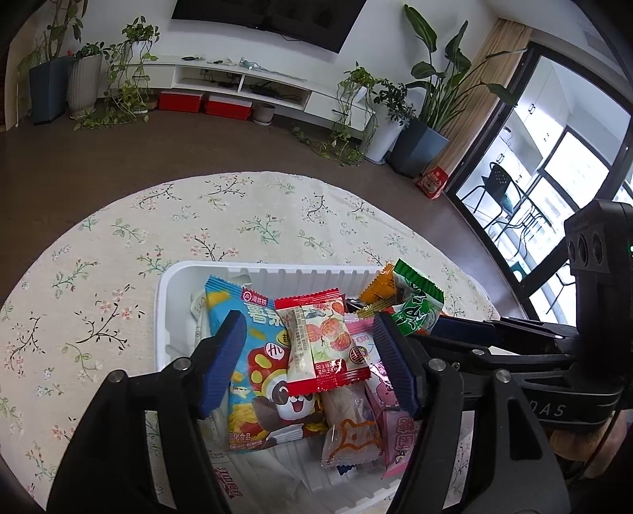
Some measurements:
> Which object lies further away from the lens, point [198, 93] or point [273, 110]? Answer in JSON.
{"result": "point [273, 110]"}
> Which object lies further away from the lens, point [239, 432] or point [353, 381]? Answer in JSON.
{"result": "point [353, 381]"}
> Which object lies further away from the lens, point [128, 132] or point [490, 314]? Answer in JSON.
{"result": "point [128, 132]"}
> Roughly how far is point [158, 252] from point [273, 110] in the actual scene? Give it in centimetres. Answer in JSON.
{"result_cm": 183.5}
> Depth estimate for point [158, 252], please. Give it in centimetres. Answer in JSON.
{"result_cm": 20.7}
> What distance is there between point [490, 314] and point [239, 432]? Give it in centimetres. Answer in JSON.
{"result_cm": 46.5}
